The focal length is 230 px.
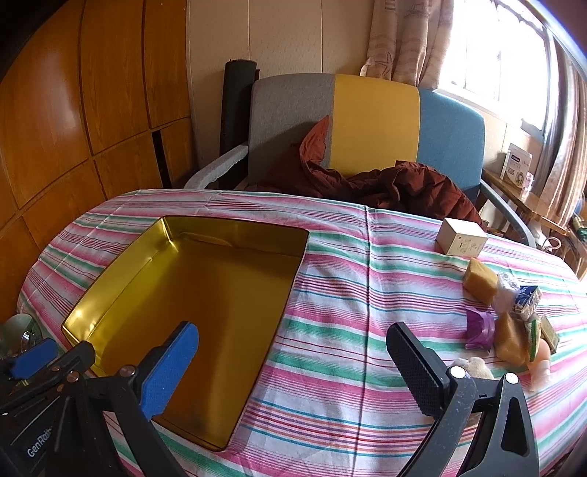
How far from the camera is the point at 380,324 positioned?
0.253m

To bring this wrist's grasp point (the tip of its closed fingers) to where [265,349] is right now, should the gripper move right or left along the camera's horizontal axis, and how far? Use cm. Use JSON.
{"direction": "left", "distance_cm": 3.0}

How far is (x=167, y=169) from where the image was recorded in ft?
3.353

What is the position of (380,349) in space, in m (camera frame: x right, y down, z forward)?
(0.100, 0.105, 0.224)

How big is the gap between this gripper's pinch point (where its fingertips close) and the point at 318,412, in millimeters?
118

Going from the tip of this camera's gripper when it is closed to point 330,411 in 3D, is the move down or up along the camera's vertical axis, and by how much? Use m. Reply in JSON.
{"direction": "down", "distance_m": 0.107}

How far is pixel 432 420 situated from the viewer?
0.147 meters

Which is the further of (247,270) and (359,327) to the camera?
(247,270)

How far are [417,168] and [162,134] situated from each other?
1172mm

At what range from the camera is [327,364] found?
0.210 meters

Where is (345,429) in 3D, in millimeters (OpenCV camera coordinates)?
(49, 156, 156)

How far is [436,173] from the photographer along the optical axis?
0.520m

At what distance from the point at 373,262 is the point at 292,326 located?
16.9 centimetres

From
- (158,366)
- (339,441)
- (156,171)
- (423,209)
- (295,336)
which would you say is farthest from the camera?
(156,171)

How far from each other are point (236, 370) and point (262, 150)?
3.125 feet

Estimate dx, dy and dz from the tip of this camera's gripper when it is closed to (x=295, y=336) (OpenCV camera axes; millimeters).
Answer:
(2, 52, 109)

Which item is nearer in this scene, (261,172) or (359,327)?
(359,327)

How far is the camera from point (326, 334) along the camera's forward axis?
0.238 m

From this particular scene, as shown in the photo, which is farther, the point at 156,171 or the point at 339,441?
the point at 156,171

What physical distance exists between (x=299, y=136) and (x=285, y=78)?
30.4 cm

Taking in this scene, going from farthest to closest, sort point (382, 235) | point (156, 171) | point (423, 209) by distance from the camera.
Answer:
point (156, 171), point (423, 209), point (382, 235)

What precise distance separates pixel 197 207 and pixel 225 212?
0.260ft

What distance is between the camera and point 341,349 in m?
0.223

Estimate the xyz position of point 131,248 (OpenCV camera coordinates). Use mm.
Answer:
(-260, -12, 299)

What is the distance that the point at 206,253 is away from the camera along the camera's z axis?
0.350 metres

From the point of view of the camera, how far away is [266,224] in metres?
0.315

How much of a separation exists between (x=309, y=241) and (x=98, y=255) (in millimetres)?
448
